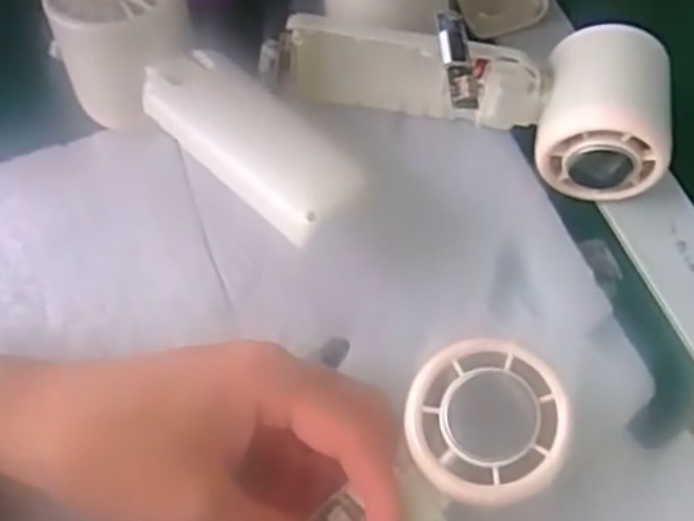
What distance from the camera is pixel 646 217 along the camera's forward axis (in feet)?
1.168

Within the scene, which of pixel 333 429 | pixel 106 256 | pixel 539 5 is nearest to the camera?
pixel 333 429

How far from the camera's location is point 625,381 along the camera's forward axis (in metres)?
0.312

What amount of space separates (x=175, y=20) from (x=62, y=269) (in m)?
0.115

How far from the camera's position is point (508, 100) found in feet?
1.126

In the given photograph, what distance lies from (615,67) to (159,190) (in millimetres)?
200

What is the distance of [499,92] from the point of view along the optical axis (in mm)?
341

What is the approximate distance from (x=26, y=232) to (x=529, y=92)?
0.715ft

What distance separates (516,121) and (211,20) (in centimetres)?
16.1

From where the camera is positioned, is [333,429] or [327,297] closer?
[333,429]

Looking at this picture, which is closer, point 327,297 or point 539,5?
point 327,297

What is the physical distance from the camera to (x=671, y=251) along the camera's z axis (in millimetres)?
347

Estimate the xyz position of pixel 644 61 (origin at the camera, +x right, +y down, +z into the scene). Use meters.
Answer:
(0.123, -0.081, 0.325)

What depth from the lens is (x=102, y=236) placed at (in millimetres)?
347

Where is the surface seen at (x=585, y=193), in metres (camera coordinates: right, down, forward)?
(0.108, -0.029, 0.351)

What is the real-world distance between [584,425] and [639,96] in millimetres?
138

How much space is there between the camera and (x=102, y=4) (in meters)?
0.343

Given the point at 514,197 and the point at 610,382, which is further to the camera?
the point at 514,197

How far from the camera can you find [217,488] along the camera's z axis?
0.245m

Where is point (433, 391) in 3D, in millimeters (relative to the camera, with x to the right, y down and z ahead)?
(29, 44, 259)

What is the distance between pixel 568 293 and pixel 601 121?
0.234 ft

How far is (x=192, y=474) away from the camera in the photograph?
24.3 centimetres

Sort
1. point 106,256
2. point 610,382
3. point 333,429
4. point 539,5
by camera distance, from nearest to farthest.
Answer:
point 333,429
point 610,382
point 106,256
point 539,5
